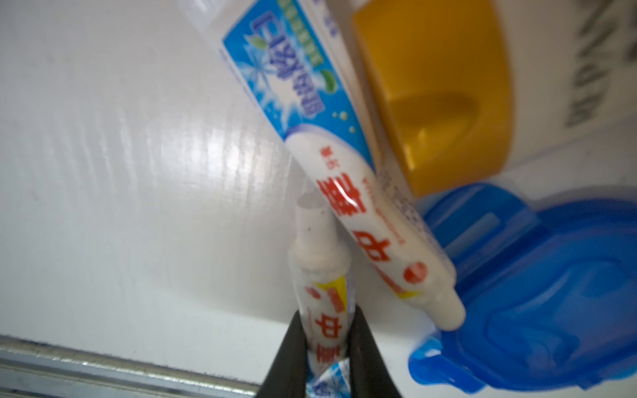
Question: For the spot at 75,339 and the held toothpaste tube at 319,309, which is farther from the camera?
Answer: the spot at 75,339

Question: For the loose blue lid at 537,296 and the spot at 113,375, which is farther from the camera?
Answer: the spot at 113,375

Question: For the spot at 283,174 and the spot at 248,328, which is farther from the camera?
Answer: the spot at 248,328

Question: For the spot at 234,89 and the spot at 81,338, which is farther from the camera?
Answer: the spot at 81,338

